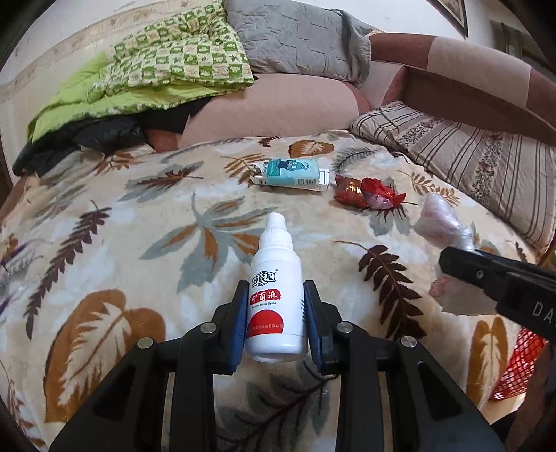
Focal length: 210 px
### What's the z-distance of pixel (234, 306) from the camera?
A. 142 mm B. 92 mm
B

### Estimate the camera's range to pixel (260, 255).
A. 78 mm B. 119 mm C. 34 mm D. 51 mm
B

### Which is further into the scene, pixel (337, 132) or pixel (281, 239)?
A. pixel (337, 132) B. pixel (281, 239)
A

